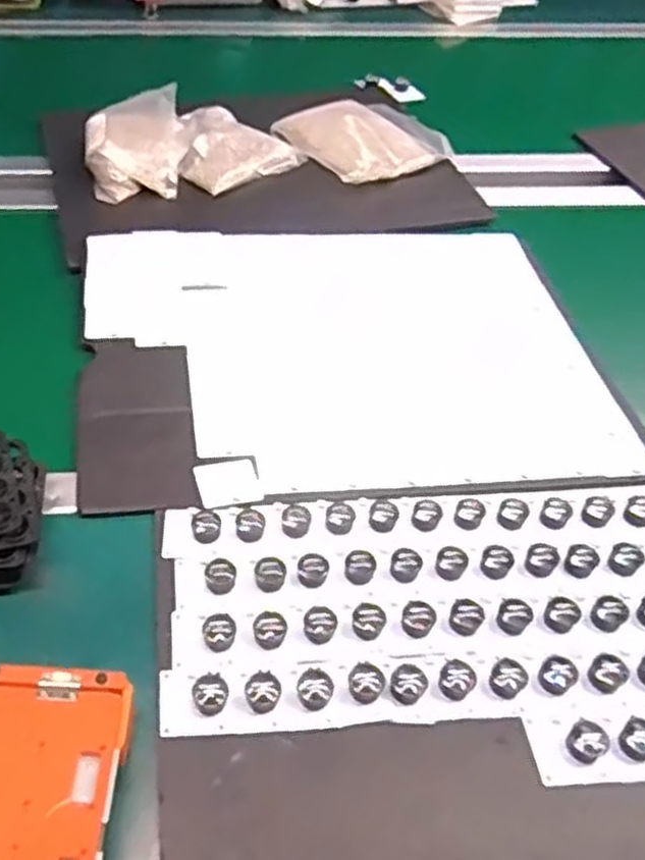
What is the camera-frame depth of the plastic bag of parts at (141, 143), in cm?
97.4
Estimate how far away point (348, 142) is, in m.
1.012
